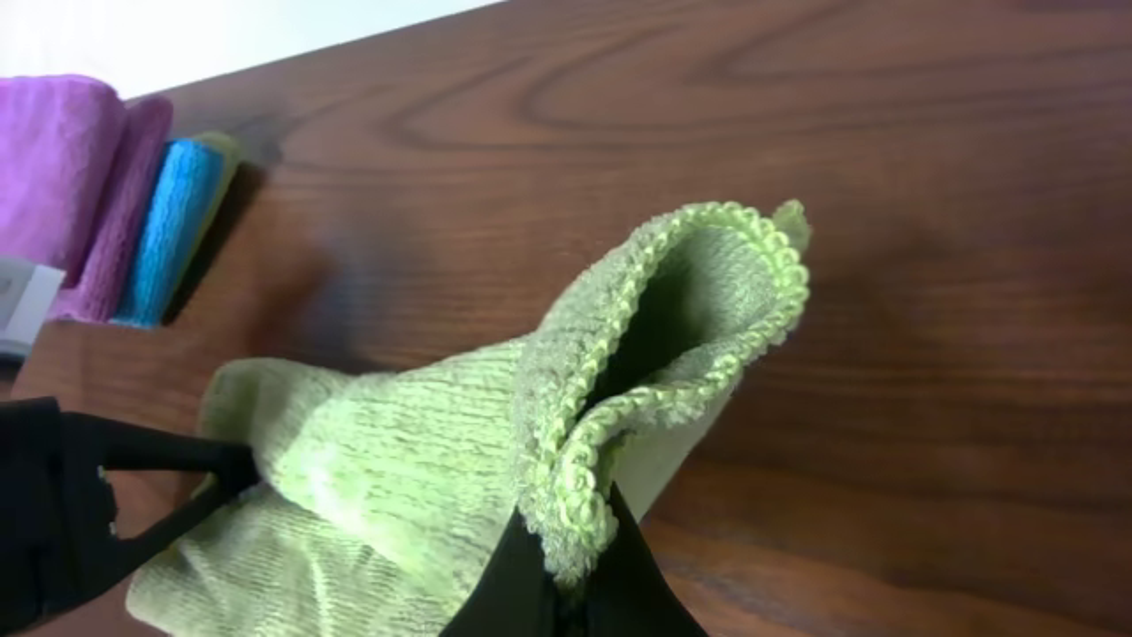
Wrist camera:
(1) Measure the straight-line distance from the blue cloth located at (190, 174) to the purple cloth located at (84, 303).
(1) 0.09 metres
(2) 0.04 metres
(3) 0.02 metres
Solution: 1
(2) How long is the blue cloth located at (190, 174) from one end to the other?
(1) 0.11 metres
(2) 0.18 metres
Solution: 1
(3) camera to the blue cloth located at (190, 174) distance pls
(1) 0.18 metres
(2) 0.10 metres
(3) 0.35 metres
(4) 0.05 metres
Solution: 3
